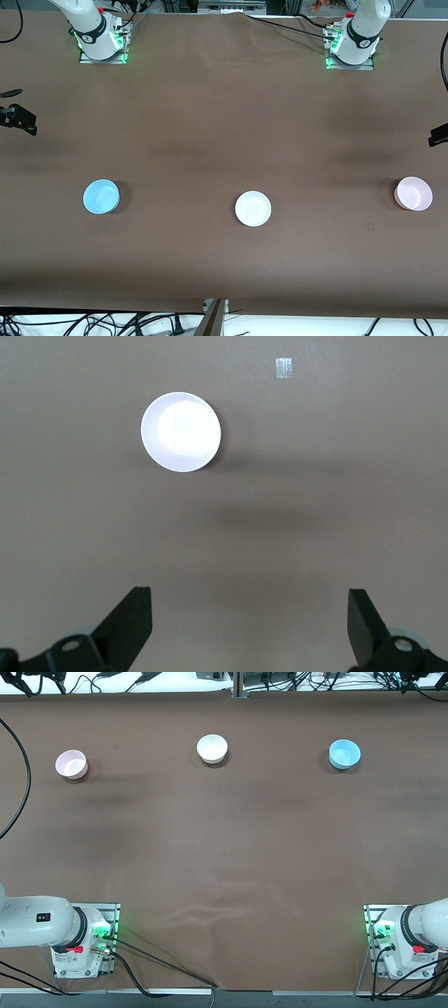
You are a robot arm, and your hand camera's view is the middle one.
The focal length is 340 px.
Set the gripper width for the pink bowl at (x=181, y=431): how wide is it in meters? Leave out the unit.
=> 0.128
